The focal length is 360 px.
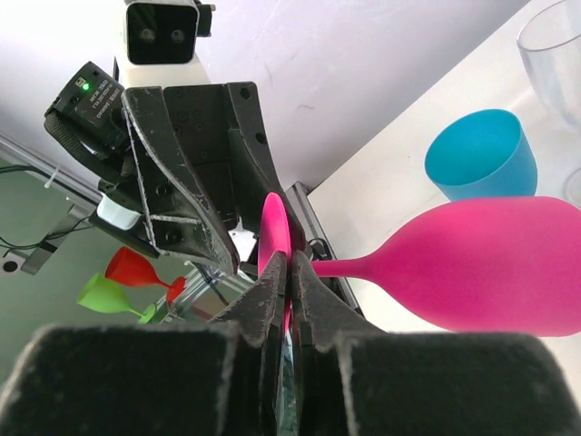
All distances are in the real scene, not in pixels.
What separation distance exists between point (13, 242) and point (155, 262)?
0.944 feet

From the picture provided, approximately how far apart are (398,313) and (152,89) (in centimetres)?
38.4

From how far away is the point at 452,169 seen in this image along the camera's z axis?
0.345 meters

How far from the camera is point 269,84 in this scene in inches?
25.92

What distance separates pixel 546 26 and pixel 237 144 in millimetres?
257

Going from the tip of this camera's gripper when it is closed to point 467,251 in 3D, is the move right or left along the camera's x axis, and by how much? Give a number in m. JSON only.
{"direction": "right", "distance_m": 0.086}

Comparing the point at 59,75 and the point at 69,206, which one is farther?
the point at 69,206

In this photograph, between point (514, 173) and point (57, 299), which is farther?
point (57, 299)

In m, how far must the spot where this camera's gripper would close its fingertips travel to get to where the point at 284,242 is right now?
0.014

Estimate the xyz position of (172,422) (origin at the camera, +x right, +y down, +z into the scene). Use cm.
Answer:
(-1.0, 1.7, 3.0)

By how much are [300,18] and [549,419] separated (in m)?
0.680

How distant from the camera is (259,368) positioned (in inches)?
1.80

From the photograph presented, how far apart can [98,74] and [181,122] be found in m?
0.096

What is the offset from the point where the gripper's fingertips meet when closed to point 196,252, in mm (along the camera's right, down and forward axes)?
(-54, 3, 55)

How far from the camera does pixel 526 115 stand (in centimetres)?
48.6

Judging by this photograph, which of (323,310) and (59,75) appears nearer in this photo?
(323,310)

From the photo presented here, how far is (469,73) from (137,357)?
716 millimetres

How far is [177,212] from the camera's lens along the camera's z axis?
0.215 m

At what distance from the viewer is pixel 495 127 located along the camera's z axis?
0.322 meters

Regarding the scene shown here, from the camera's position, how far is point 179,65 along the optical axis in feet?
0.761

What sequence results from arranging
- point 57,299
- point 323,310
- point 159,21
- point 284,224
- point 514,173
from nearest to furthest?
point 323,310, point 284,224, point 159,21, point 514,173, point 57,299

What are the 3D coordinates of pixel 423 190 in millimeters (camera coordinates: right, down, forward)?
(198, -42, 538)

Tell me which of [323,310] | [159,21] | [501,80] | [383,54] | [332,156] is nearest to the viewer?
[323,310]

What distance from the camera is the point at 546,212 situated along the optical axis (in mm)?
179

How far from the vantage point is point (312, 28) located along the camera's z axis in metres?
0.619

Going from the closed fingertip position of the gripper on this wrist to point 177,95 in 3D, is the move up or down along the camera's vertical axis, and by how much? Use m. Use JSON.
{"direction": "up", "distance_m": 0.093}

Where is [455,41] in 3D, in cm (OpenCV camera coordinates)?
(31.6, -34.4, 68.5)
